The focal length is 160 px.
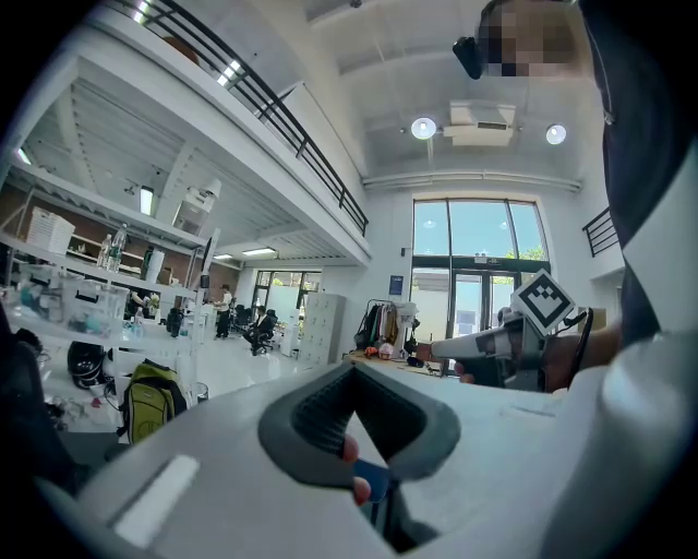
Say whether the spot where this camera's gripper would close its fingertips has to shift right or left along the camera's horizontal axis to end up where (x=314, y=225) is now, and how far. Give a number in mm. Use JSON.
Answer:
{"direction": "left", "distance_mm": 512}

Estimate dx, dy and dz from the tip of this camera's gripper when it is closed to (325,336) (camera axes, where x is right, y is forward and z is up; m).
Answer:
(-0.573, 3.480, -1.181)

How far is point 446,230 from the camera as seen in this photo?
142.45 inches

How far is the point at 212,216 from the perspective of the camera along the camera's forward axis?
2515 millimetres

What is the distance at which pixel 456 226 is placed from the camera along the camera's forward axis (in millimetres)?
3545

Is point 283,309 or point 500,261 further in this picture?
point 283,309

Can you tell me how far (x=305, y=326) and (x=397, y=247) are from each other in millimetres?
2925

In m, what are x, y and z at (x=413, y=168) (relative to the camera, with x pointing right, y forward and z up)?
(1.703, 3.790, 3.060)

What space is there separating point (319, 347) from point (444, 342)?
3.791 m

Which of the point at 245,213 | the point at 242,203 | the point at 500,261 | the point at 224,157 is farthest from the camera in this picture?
the point at 500,261

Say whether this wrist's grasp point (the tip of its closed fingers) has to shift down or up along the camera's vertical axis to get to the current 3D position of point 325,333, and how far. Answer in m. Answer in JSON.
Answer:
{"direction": "down", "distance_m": 1.110}

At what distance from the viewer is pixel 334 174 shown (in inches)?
105.88

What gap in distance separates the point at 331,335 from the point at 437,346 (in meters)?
3.578

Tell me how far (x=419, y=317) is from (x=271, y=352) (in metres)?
3.886

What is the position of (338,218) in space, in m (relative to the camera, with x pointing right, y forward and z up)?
(-0.189, 2.500, 0.994)

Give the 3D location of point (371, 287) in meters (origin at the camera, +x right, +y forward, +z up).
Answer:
(0.487, 3.861, -0.135)

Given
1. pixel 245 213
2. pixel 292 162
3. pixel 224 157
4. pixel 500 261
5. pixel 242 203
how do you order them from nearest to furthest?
pixel 224 157 → pixel 292 162 → pixel 242 203 → pixel 245 213 → pixel 500 261

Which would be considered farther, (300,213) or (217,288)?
(217,288)

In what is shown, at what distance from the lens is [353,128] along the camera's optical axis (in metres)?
3.031

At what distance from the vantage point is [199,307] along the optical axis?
99.5 cm

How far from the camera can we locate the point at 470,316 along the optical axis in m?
3.111

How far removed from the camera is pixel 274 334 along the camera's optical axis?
470.8 cm

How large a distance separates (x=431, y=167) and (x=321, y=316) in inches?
178.61

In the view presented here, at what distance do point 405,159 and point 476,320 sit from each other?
458.2 centimetres

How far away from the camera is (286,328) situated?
4157 mm

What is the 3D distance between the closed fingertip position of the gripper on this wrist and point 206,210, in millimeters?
1615

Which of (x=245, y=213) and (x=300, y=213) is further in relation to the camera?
(x=245, y=213)
